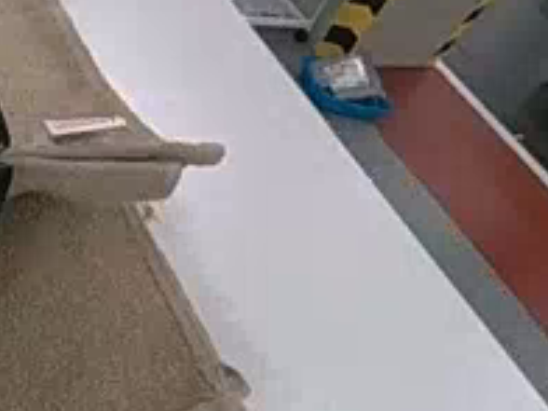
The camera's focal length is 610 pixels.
(1) What's the length of the vector from the spot at <74, 222> to the spot at <345, 197>, in m? A rough figure will do.
Solution: The real-world distance between the spot at <74, 222> and the spot at <345, 197> is approximately 0.2 meters.
(2) Give the depth of the spot at <417, 46> relative to the camera. (Unit: m) A rough figure will do.
Solution: The spot at <417, 46> is at a depth of 2.7 meters.
(3) Depth reading at the spot at <345, 197>, in m? A rough figure will do.
Solution: From the lens, the spot at <345, 197> is about 0.4 meters away.
(4) Assess if the spot at <272, 46> is at a larger distance from the camera than the spot at <74, 222>. Yes or no?
Solution: yes
(5) Has the spot at <543, 247> got more than 5 meters of space between it and the camera? Yes or no?
Solution: no
(6) distance from camera to the spot at <479, 121>, in m? A rough figure will do.
Solution: The estimated depth of the spot at <479, 121> from the camera is 2.8 meters.
